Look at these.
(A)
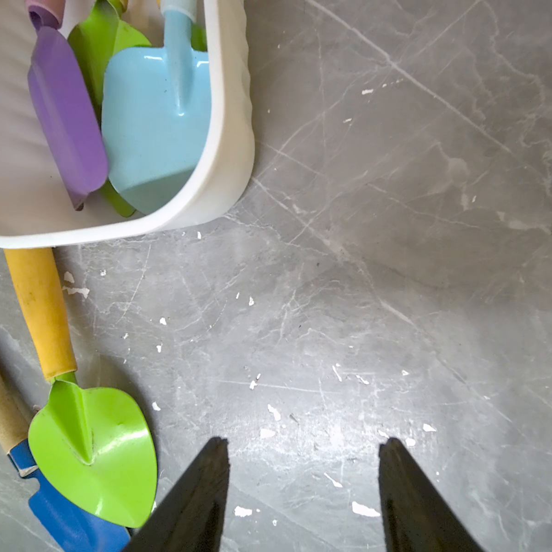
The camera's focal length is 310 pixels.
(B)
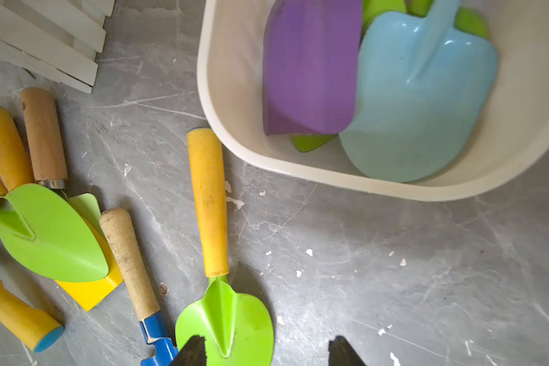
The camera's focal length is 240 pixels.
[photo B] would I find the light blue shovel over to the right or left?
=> Right
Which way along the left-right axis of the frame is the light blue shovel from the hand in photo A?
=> Left
